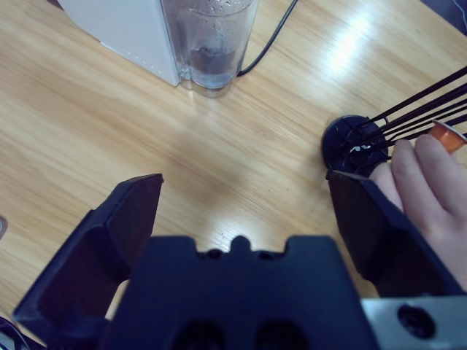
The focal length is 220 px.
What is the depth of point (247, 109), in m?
0.329
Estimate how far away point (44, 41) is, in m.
0.296
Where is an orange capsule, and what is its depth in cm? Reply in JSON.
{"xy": [453, 140], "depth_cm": 18.3}
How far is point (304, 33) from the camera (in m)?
0.355
